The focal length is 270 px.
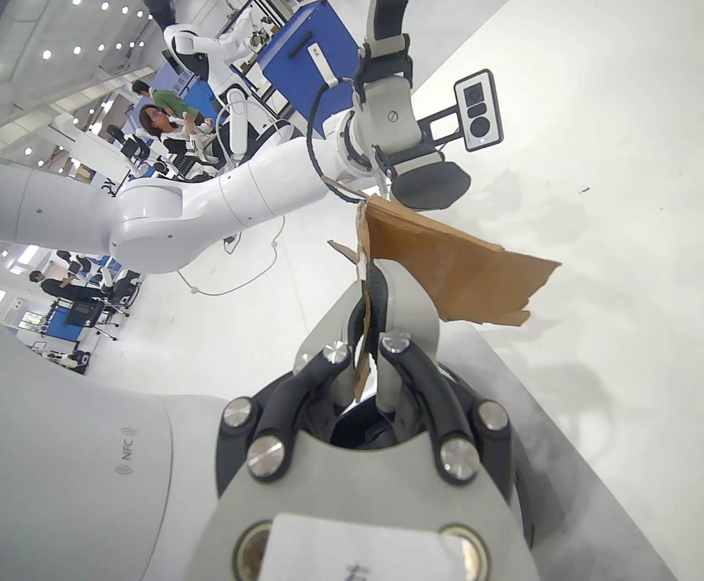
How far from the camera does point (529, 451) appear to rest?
0.868ft

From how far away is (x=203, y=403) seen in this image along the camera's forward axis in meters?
0.289

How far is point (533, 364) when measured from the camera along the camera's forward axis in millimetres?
274

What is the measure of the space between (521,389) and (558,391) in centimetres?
3.7

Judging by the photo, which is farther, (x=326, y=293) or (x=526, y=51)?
(x=326, y=293)

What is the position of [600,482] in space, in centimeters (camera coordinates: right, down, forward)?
(21.5, 17.7, 22.1)

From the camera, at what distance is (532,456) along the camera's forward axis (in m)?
0.262

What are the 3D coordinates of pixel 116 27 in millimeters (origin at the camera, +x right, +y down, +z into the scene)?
(-4261, -4506, 4033)

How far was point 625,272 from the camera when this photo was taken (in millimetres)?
258

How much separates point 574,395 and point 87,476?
406 mm

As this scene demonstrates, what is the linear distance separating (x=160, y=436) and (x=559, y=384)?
1.233ft

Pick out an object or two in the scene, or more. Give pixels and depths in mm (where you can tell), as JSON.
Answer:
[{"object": "carton", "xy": [462, 264]}, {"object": "white table", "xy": [577, 165], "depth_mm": 328}]

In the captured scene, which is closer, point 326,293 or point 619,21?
point 619,21

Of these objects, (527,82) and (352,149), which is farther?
(527,82)

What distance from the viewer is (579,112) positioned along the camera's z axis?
13.97 inches

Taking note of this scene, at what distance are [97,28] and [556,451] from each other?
7.511m

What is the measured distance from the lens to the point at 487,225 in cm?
36.9

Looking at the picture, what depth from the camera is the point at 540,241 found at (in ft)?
1.048
